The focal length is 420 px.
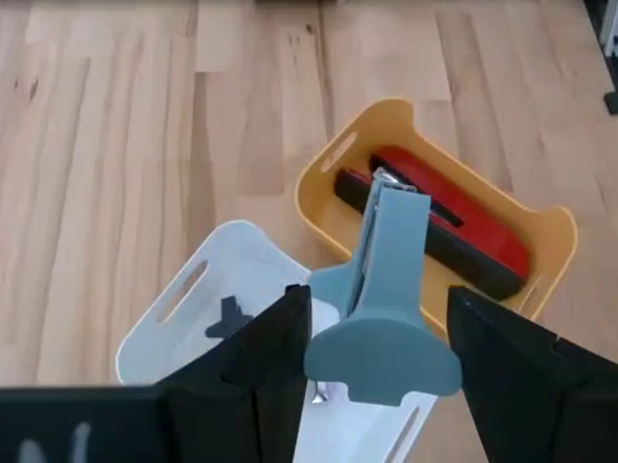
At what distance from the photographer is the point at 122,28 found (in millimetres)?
487

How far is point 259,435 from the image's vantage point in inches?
2.45

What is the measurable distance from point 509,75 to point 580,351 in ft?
1.555

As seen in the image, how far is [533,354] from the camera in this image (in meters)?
0.065

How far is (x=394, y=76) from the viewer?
0.457 m

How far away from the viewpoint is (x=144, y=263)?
0.391 metres

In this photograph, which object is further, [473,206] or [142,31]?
[142,31]

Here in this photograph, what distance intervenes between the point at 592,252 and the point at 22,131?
582 mm

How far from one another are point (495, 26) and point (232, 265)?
416 mm

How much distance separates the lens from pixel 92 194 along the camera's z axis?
41.7 centimetres

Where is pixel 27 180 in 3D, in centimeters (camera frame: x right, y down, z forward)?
(-27.1, -4.9, 42.5)

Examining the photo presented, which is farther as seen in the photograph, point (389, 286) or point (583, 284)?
point (583, 284)

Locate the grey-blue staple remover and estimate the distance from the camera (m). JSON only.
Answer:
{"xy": [379, 302], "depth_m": 0.098}

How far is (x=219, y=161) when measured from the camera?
42.5cm

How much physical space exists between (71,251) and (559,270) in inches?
16.38

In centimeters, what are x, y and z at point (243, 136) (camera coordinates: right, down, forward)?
(-6.5, -9.7, 43.4)

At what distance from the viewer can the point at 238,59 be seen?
1.541 ft

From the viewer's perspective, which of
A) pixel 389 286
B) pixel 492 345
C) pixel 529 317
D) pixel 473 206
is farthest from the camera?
pixel 473 206
